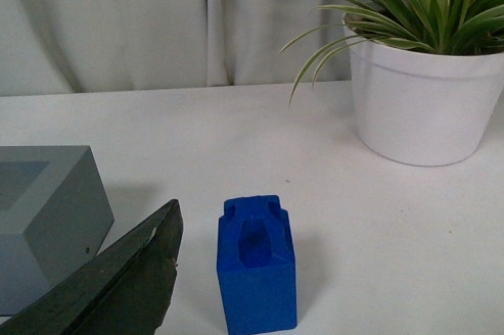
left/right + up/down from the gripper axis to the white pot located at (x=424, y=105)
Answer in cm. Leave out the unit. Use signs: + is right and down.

(9.3, 10.2)

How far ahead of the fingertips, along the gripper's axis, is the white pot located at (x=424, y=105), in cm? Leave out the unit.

24.4

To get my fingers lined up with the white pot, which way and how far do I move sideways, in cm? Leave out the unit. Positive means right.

9.3

